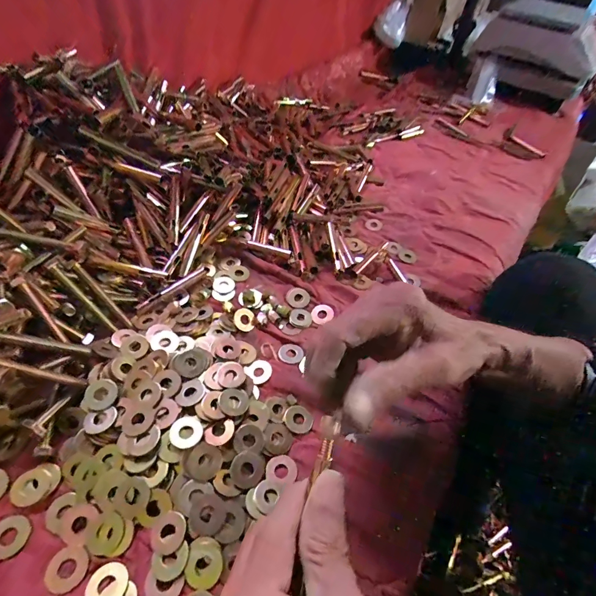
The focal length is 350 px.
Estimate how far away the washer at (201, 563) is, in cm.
23.2
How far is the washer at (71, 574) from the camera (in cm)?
22.8
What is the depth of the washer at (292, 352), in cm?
35.7
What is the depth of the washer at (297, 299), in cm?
40.6
